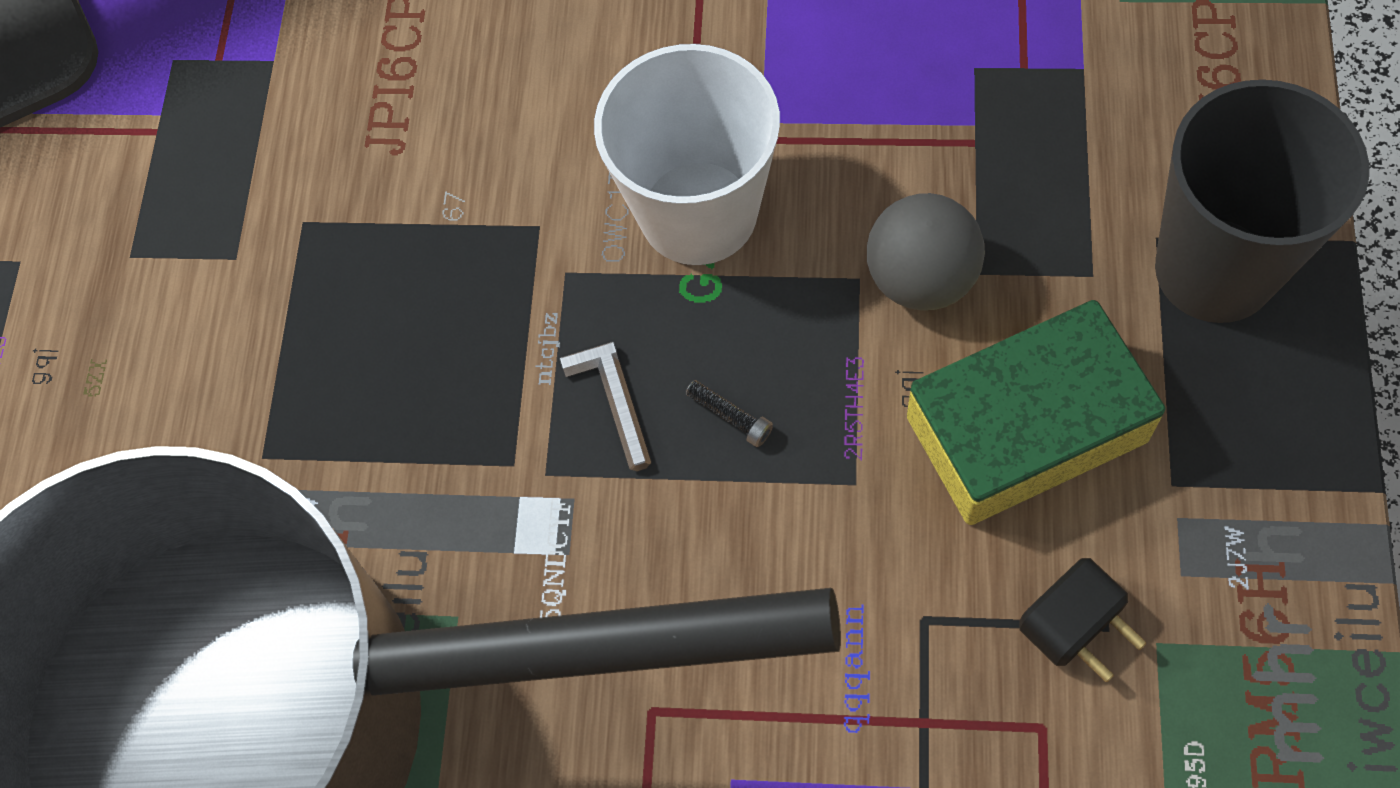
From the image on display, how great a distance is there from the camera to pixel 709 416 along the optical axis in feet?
2.284

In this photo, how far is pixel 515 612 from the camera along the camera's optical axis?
0.667 meters

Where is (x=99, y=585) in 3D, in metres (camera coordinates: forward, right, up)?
(0.672, -0.253, -0.081)

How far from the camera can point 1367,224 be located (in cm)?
162.4

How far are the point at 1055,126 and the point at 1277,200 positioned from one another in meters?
0.109

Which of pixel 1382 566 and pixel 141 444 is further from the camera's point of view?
pixel 141 444

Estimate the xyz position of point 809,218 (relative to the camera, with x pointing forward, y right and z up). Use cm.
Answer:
(73.1, 5.0, 8.0)

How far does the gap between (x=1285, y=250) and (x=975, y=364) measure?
0.128m

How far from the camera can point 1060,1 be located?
769mm

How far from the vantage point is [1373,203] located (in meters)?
1.633

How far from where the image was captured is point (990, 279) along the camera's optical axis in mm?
713

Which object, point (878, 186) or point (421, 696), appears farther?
point (878, 186)

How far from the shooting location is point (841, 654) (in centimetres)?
65.1

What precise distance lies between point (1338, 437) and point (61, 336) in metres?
0.568

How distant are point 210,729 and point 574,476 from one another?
18.1 centimetres

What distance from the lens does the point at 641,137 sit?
2.332 ft

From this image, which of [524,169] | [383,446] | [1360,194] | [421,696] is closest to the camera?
[1360,194]
